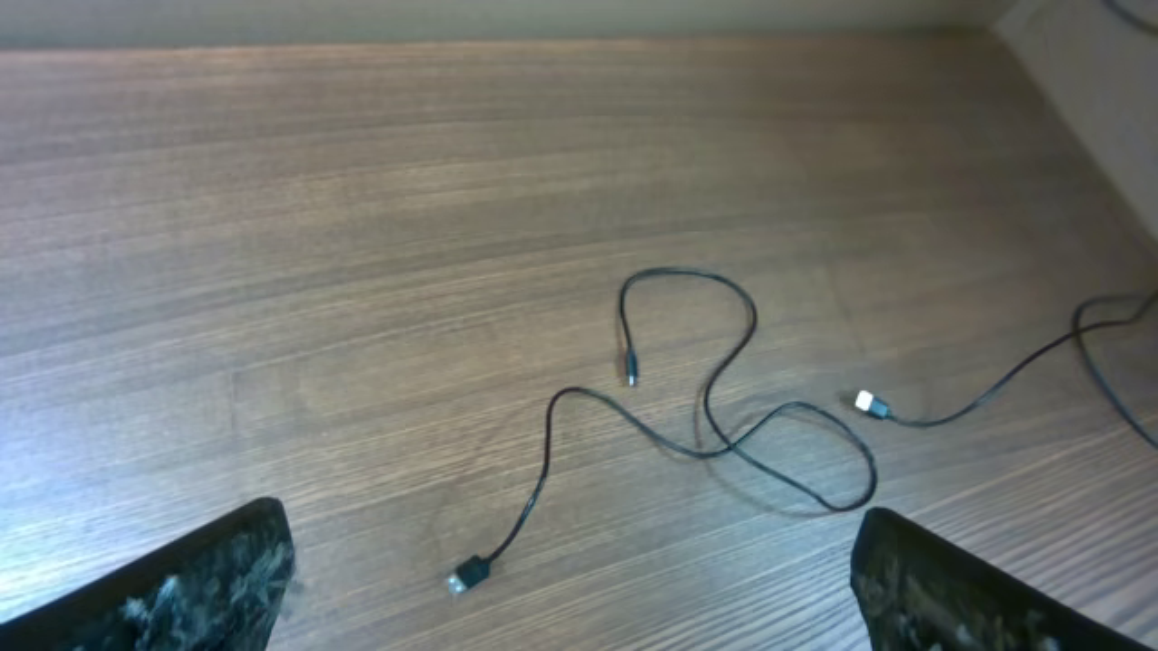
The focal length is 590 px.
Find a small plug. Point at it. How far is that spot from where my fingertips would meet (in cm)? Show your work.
Where the fingertips would meet: at (574, 534), depth ≈ 9.5 cm
Small plug: at (473, 572), depth ≈ 35.1 cm
Ahead = object depth - fingertip depth = 35.1 - 9.5 = 25.6 cm
Right of the fingertips ≈ -6.3 cm
Down from the fingertips ≈ 11.3 cm
Total distance = √(ahead² + right² + down²) = √(25.6² + (-6.3)² + 11.3²) = 28.7 cm
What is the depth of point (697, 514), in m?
0.408
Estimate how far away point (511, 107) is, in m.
0.522
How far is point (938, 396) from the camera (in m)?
0.506
